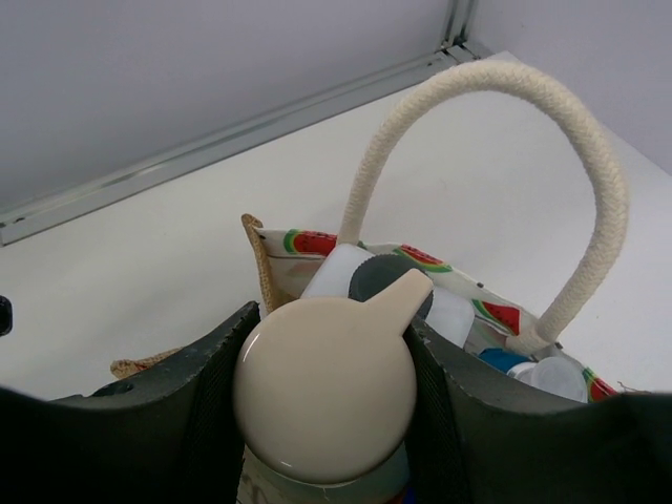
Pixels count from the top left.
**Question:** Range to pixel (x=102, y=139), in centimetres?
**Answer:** Approximately 46.9 centimetres.

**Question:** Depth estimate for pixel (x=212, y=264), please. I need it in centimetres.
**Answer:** Approximately 38.4 centimetres.

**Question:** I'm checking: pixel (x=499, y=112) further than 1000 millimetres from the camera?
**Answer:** No

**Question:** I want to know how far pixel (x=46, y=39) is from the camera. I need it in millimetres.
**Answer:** About 375 millimetres from the camera.

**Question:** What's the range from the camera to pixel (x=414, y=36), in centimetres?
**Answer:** Somewhere near 58.9 centimetres.

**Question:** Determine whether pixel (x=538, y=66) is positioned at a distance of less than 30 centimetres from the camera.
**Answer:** No

